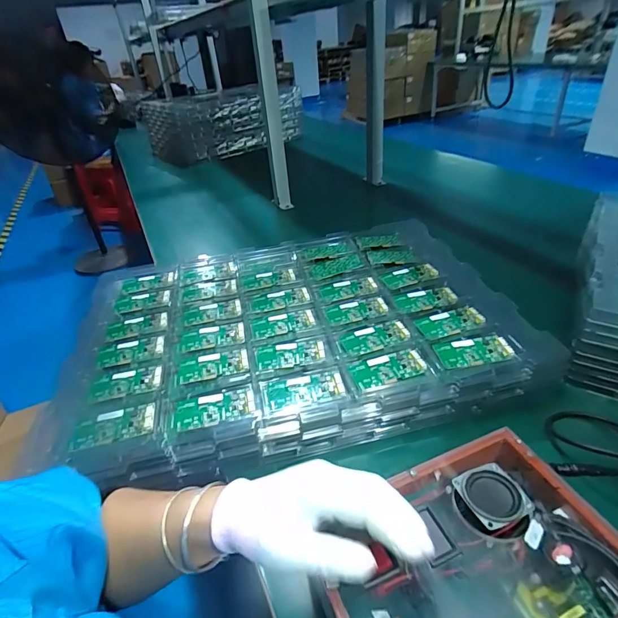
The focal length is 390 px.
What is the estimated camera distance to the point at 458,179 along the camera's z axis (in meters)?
1.474

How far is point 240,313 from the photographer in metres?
0.646

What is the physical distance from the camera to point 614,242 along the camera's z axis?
0.652 metres

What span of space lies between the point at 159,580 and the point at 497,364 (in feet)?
1.446

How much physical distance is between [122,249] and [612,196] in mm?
2591

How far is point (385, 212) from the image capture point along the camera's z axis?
1234mm

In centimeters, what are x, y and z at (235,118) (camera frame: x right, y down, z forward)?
(-34.0, -87.6, 181.6)

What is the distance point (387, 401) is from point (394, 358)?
0.236 ft

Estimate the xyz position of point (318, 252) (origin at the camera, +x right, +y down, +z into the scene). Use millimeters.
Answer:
(18, -111, 780)

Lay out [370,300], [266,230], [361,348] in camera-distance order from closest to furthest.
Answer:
[361,348] < [370,300] < [266,230]

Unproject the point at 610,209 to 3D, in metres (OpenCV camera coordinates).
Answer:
(0.575, -0.189, 0.752)

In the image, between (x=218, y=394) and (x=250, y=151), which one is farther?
(x=250, y=151)

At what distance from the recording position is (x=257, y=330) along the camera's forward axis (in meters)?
0.611

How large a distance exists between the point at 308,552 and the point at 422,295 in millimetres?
466

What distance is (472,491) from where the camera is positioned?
35.9 centimetres

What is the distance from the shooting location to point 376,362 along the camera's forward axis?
532 millimetres

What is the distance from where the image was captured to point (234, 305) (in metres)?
0.661

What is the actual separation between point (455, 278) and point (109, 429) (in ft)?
1.822

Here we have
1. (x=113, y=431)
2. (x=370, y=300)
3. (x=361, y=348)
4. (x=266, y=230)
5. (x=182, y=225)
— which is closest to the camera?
(x=113, y=431)

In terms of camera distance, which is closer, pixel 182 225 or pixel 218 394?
pixel 218 394

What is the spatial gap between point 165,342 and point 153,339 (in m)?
0.021

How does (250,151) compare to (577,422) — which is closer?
(577,422)

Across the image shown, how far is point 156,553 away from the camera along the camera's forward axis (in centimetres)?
33.1
